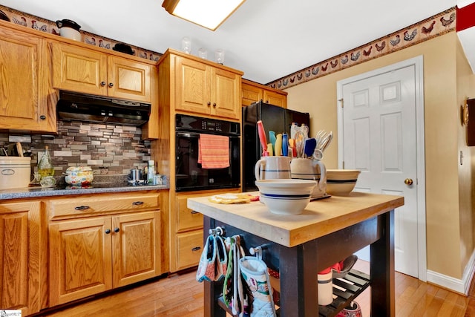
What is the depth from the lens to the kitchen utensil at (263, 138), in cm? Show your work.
Edge pixels: (259, 120), (266, 156)
Actual span across the view ~ 15.1 cm
Span in pixels = sqrt((266 - 259)**2 + (156 - 120)**2) = 37 px
Focal length ~ 220 px
Distance from the camera = focal length * actual span / span in pixels = 220 * 15.1 / 37 = 89.8 cm
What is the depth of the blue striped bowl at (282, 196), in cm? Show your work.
Edge pixels: (255, 183), (316, 184)
Actual span across the view ~ 18.2 cm
Span in pixels = sqrt((316 - 255)**2 + (184 - 183)**2) = 61 px
Distance from the camera = focal length * actual span / span in pixels = 220 * 18.2 / 61 = 65.6 cm
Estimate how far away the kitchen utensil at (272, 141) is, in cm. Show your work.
Edge pixels: (271, 130), (273, 155)
Actual span across the view ~ 10.9 cm
Span in pixels = sqrt((273 - 271)**2 + (155 - 130)**2) = 25 px
Distance from the camera = focal length * actual span / span in pixels = 220 * 10.9 / 25 = 95.9 cm
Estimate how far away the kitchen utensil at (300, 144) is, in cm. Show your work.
Edge pixels: (300, 131), (299, 157)
Actual span across the view ~ 11.6 cm
Span in pixels = sqrt((300 - 299)**2 + (157 - 131)**2) = 26 px
Distance from the camera = focal length * actual span / span in pixels = 220 * 11.6 / 26 = 98.2 cm
